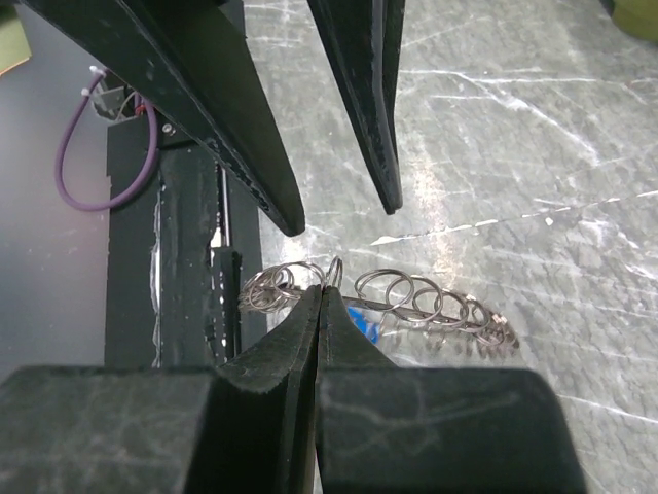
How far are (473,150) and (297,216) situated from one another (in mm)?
293

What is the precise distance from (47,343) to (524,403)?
460 millimetres

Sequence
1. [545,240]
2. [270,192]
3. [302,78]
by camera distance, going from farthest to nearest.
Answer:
[302,78], [545,240], [270,192]

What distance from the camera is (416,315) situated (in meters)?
0.332

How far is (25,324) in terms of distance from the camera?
1.283 feet

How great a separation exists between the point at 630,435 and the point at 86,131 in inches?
23.12

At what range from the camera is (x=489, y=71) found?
1.311 feet

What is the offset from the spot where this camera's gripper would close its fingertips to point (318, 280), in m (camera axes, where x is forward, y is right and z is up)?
(0.213, -0.011, -0.013)

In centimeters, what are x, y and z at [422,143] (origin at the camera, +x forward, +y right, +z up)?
(38.6, 8.2, 9.7)

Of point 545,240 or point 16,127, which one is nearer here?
point 545,240

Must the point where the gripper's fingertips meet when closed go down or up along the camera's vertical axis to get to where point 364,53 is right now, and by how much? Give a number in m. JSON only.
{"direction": "up", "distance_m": 0.060}

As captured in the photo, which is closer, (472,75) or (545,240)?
(545,240)

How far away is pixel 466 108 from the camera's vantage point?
0.391 metres

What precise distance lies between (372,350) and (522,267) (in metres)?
0.288

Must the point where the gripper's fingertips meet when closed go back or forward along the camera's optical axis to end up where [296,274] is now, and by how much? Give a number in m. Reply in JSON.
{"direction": "forward", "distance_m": 0.217}

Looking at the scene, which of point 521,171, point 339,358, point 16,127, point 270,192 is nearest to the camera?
point 339,358

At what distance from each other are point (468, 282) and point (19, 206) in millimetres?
477

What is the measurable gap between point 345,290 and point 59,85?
440mm

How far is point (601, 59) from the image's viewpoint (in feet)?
1.258

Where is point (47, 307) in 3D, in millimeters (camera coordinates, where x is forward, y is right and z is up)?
(393, -284, -61)

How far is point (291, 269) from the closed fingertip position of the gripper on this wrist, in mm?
221

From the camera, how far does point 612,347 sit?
1.000ft

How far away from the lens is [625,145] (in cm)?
35.3

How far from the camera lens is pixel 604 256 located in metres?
0.326

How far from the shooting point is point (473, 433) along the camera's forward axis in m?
0.031

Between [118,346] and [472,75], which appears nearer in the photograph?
[118,346]

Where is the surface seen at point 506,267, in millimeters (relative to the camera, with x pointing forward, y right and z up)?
(337, 142, -18)
